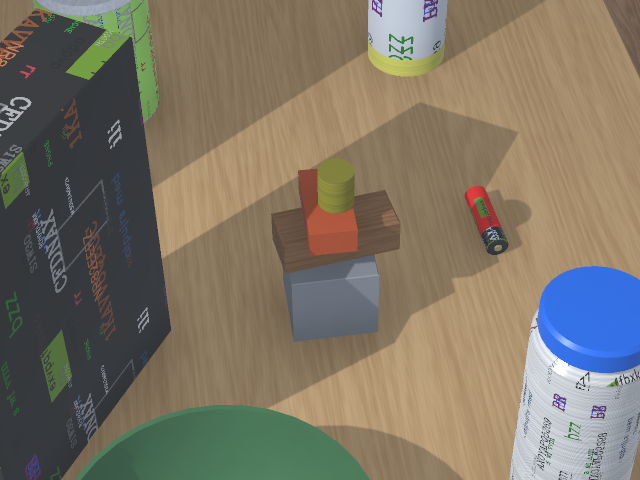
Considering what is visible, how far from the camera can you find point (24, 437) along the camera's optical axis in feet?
2.37

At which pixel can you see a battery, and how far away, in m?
(486, 220), 0.894 m

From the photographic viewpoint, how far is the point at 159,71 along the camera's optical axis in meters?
1.02

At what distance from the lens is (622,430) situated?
683 millimetres

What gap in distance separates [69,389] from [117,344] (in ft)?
0.15

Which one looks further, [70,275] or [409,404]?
[409,404]

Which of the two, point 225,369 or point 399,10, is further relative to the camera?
point 399,10

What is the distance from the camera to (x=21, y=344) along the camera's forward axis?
68.9 centimetres

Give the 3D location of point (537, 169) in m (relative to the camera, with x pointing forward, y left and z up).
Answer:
(0.947, -0.145, 0.047)

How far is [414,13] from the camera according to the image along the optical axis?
977 mm

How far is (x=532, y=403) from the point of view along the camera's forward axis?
2.272 ft

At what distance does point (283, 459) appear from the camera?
2.427ft

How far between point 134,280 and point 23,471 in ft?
0.40

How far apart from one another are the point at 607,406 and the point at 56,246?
0.28 m

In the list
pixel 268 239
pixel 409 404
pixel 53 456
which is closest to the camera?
pixel 53 456

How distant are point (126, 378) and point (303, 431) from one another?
0.14 metres

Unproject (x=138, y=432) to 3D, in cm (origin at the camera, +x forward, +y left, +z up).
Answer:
(72.3, 9.3, -9.8)

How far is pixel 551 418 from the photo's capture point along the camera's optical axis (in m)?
0.68
